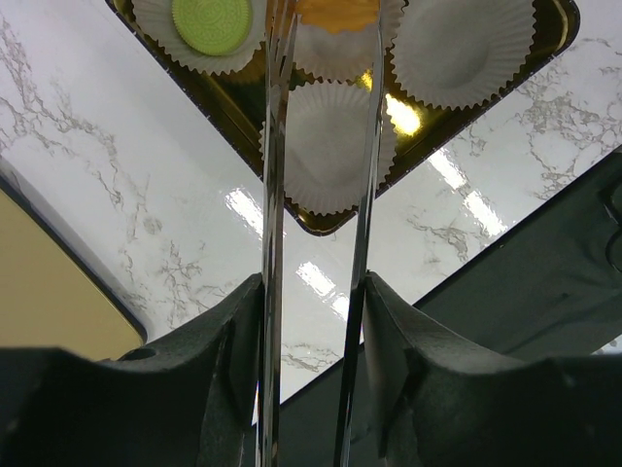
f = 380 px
**Question:** Check: the tray at pixel (234,106) lies to the left of the end effector?
(A) Yes (B) No
**Answer:** (A) Yes

**Question:** How far is the orange cookie at pixel (335,17) from the end of the gripper fingers?
(A) 13.0 inches (B) 5.7 inches (C) 8.6 inches
**Answer:** (B) 5.7 inches

**Question:** I need the approach-axis distance from the fingertips to the tray at pixel (234,106).
(A) 2.9 inches (B) 4.7 inches
**Answer:** (B) 4.7 inches

